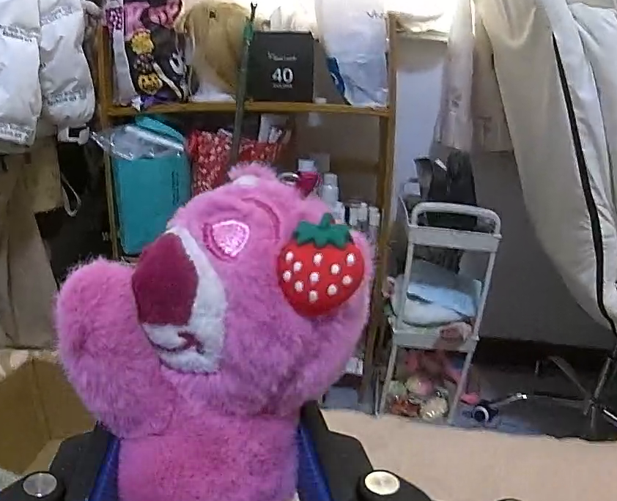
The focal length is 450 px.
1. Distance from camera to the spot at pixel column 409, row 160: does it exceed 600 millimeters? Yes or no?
yes
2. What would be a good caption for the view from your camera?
A fluffy pink plush toy with a strawberry on its head sits in front of cluttered shelves and hanging clothes.
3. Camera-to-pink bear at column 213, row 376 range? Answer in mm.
84 millimeters
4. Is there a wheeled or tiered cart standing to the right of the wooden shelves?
Yes, a white tiered cart.
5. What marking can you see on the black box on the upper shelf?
The black box has the number 40 printed on it in a light colour.
